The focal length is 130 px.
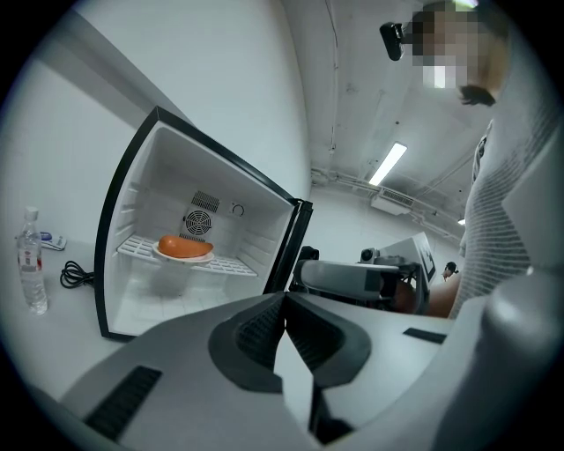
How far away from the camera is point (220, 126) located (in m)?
0.622

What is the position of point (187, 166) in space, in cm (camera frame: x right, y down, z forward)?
(-24.7, -15.8, 28.3)

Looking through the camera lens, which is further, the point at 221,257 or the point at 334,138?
the point at 334,138

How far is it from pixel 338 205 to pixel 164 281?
12.892 feet

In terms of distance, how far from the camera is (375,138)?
1754mm

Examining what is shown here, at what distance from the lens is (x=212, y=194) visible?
0.416 metres

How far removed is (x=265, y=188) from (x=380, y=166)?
2.524 metres

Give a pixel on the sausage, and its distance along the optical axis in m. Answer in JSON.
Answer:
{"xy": [183, 247], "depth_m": 0.251}

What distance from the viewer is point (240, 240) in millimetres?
508

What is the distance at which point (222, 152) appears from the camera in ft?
0.744

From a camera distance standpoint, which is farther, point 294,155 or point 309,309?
point 294,155

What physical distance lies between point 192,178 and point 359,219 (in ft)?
12.773

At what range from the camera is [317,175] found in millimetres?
3437

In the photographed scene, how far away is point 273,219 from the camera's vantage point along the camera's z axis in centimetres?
42.3

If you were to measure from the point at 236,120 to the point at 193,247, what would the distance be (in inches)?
33.77

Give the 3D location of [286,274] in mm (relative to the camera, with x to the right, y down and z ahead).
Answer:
(12, 139, 375)

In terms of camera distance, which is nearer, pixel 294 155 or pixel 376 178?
pixel 294 155

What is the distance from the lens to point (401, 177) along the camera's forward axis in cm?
223.5
